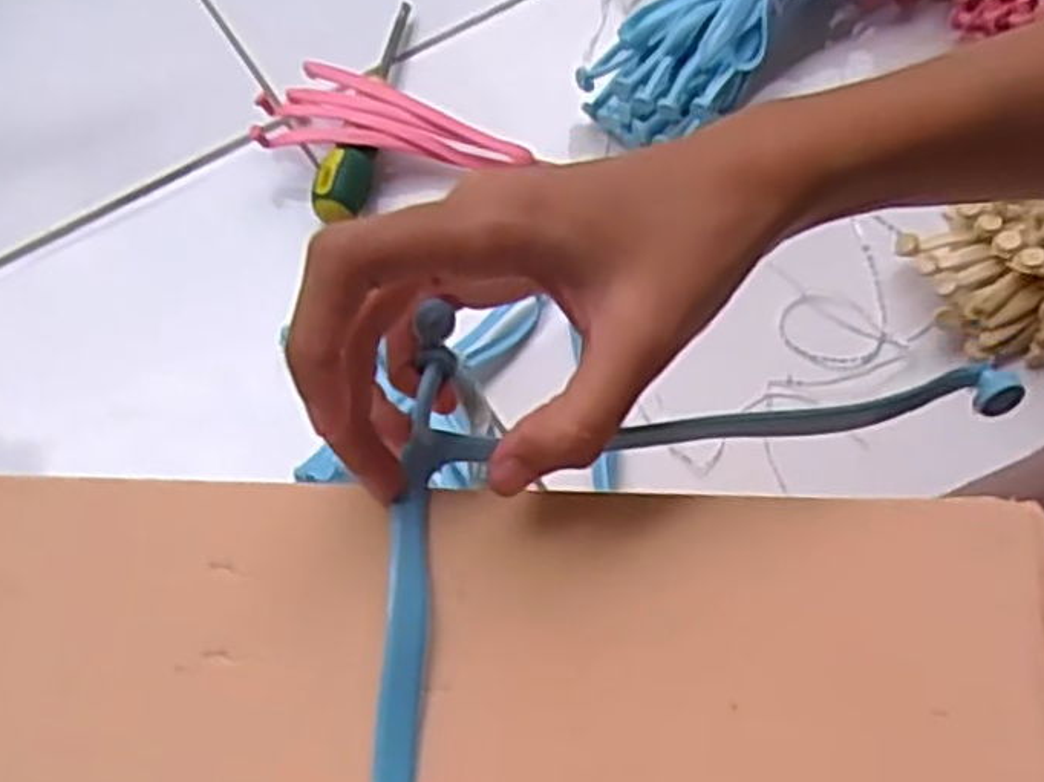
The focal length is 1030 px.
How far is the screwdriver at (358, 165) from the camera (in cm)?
60.4
